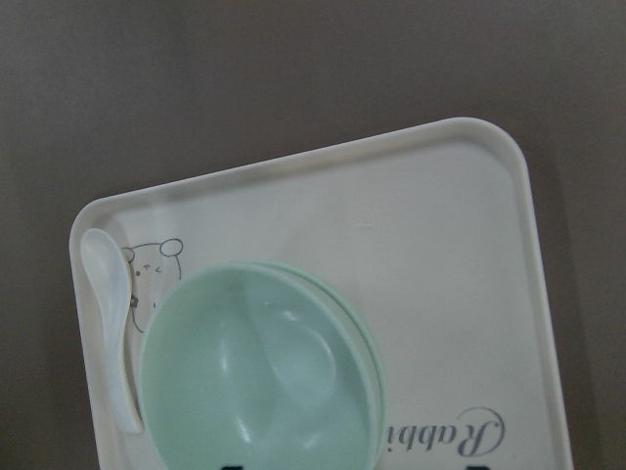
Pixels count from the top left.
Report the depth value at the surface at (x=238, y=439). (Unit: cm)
26.7 cm
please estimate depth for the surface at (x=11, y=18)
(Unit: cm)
36.4 cm
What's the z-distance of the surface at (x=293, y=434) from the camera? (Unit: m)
0.267 m
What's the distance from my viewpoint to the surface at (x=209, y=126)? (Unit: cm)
30.3 cm
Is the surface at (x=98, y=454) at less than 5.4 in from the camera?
No
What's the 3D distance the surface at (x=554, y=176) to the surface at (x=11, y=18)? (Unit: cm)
41.8 cm
